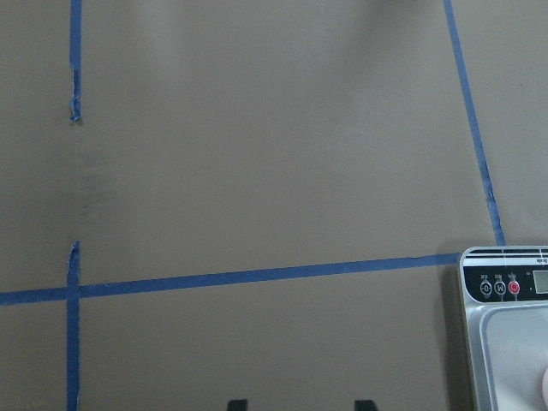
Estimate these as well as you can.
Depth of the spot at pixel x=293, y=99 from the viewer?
0.396 meters.
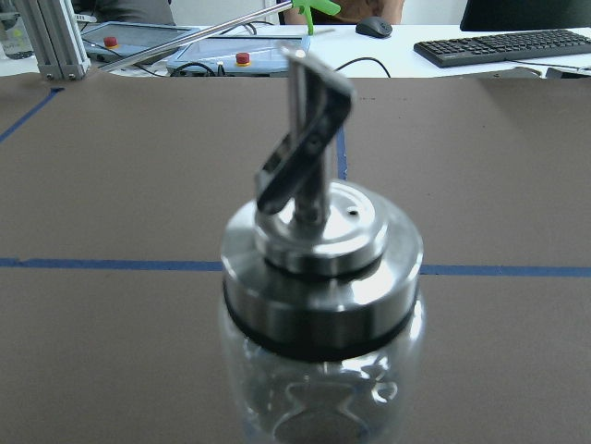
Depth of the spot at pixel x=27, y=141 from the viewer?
0.496 meters.
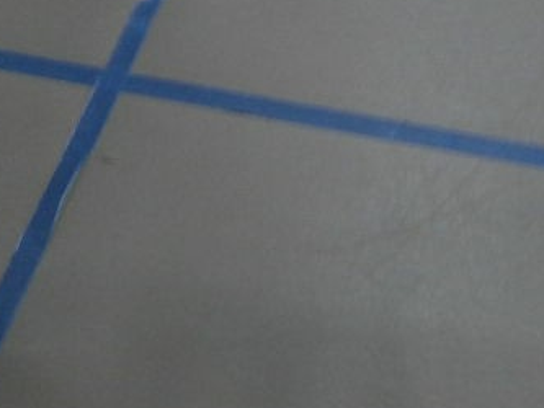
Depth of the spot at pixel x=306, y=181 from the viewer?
0.281 meters.
